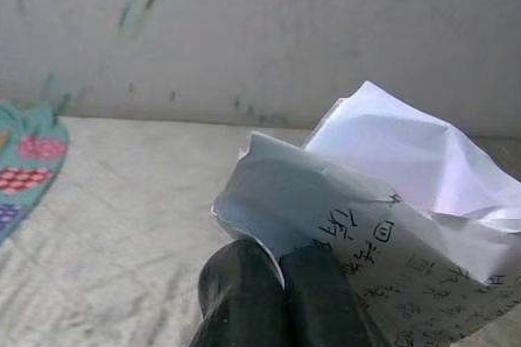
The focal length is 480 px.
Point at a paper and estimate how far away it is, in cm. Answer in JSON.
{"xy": [442, 241], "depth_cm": 9.2}
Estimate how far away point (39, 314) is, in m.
0.64
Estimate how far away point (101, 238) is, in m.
0.81
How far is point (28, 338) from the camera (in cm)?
60.4
